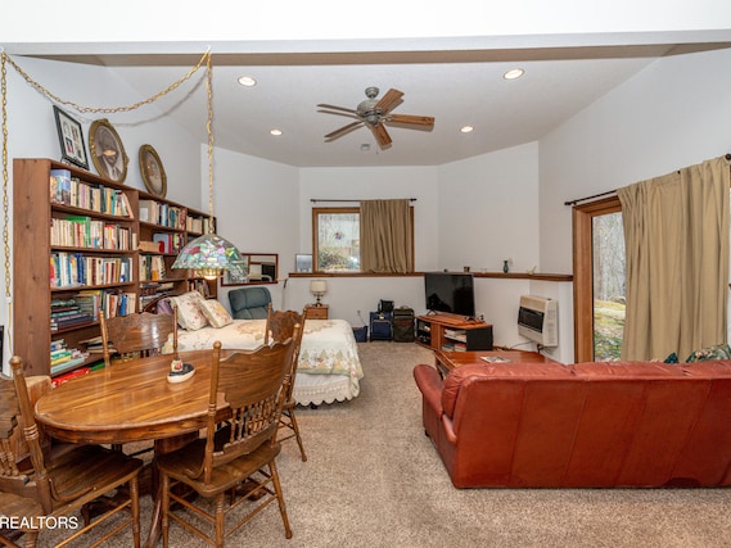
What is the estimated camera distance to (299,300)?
574 cm

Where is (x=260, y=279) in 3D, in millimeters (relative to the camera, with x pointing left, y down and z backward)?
(1651, 81, -5242)

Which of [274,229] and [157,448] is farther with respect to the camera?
[274,229]

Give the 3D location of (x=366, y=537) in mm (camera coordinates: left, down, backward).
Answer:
(-9, 1299, -1625)

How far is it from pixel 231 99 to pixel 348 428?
338cm

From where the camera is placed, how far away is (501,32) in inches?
76.6

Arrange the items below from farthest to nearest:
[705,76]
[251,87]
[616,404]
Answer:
[251,87], [705,76], [616,404]

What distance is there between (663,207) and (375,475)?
3008 mm

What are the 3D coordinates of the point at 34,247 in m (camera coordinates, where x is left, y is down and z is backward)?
(2.20, -0.18, -2.25)

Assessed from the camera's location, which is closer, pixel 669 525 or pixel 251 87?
pixel 669 525

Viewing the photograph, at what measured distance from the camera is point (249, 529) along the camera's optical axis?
5.54 ft

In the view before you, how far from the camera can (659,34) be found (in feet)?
6.25

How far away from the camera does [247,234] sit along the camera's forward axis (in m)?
5.13

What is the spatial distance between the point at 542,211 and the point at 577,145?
2.99 feet

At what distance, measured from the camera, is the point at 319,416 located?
115 inches

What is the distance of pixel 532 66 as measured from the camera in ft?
9.16

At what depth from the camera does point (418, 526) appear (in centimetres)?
167

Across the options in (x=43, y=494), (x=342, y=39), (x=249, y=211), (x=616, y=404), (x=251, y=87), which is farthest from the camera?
(x=249, y=211)

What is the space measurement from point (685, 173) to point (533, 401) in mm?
2229

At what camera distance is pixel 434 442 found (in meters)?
2.33

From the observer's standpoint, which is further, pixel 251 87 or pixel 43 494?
pixel 251 87

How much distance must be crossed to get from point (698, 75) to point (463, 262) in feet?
10.9

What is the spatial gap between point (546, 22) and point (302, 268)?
462 centimetres
